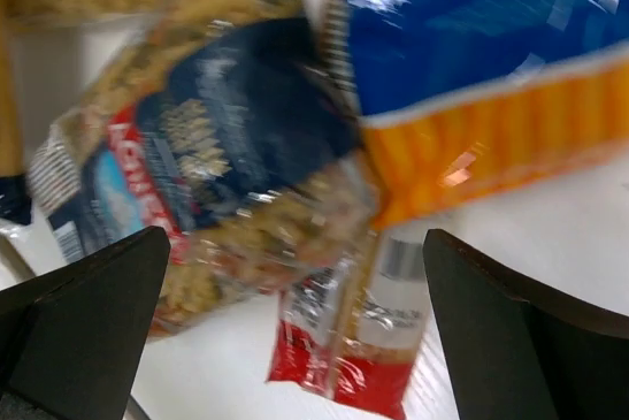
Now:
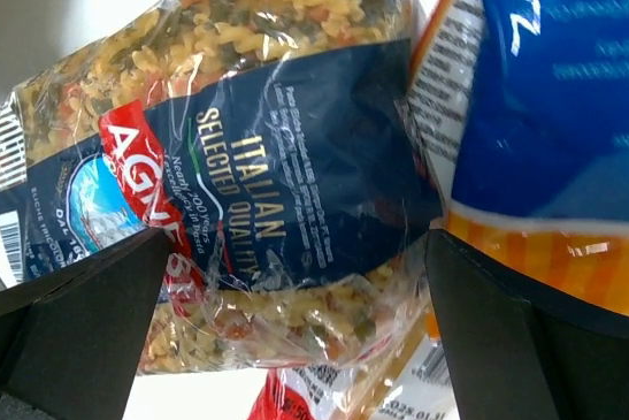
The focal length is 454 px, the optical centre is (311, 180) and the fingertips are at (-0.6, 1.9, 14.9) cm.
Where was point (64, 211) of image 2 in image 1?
[96, 200]
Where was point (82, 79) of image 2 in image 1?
[92, 104]
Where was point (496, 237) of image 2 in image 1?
[394, 132]
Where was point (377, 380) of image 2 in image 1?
[356, 290]
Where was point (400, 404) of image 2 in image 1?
[379, 307]
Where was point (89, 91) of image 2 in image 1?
[97, 110]
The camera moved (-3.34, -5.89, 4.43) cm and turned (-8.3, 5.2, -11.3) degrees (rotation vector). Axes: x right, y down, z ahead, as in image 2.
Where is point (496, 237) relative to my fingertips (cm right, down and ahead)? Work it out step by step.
Same point in image 1: (394, 132)
Lens distortion: small
Corrected for the turn = (394, 132) rotated by (8.3, -5.2, 11.3) degrees = (368, 79)
Disparity in y = 79 - 237 = -158 px
Pixels from centre = 79 - 180 = -101 px
Depth = (focal length · move down - pixels from centre · move ahead) / disparity = (454 · (-5.89) - (-101) · 4.43) / (-158) = (-2674.06 - (-447.43)) / (-158) = -2226.63 / (-158) = 14.1 cm
Right of the camera = (x - centre x) · depth / focal length = (496 - 311) · 14.1 / 454 = 5.7 cm
Down from the camera = (y - centre y) · depth / focal length = (237 - 180) · 14.1 / 454 = 1.8 cm
Offset = (right, down, depth) - fingertips = (5.7, 1.8, 14.1) - (-0.6, 1.9, 14.9) = (6.3, -0.1, -0.8) cm
Between the fingers? no
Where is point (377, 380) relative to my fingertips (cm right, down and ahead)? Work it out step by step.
Same point in image 1: (356, 290)
Lens distortion: small
Corrected for the turn = (356, 290) rotated by (8.3, -5.2, 11.3) degrees = (299, 225)
Disparity in y = 225 - 380 = -155 px
Pixels from centre = 225 - 180 = 45 px
Depth = (focal length · move down - pixels from centre · move ahead) / disparity = (454 · (-5.89) - 45 · 4.43) / (-155) = (-2674.06 - 199.35) / (-155) = -2873.41 / (-155) = 18.5 cm
Right of the camera = (x - centre x) · depth / focal length = (377 - 311) · 18.5 / 454 = 2.7 cm
Down from the camera = (y - centre y) · depth / focal length = (380 - 180) · 18.5 / 454 = 8.1 cm
Offset = (right, down, depth) - fingertips = (2.7, 8.1, 18.5) - (-0.6, 1.9, 14.9) = (3.3, 6.2, 3.6) cm
Between the fingers? no
